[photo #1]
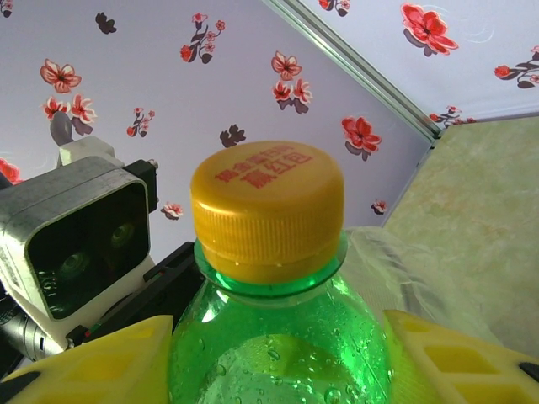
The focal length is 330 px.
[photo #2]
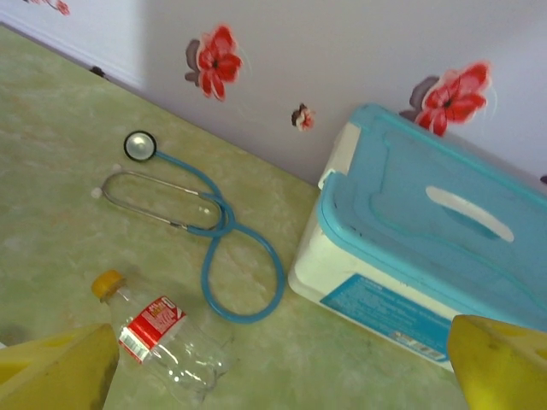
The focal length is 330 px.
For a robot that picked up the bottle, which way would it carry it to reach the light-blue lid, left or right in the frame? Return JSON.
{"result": "right"}
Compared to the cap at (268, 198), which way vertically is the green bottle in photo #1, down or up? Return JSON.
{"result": "down"}
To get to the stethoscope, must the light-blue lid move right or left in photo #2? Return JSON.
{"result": "left"}
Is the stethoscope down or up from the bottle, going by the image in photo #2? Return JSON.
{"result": "up"}
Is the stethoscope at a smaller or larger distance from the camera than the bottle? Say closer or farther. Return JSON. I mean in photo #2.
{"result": "farther"}
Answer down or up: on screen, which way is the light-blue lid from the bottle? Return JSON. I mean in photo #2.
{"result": "up"}
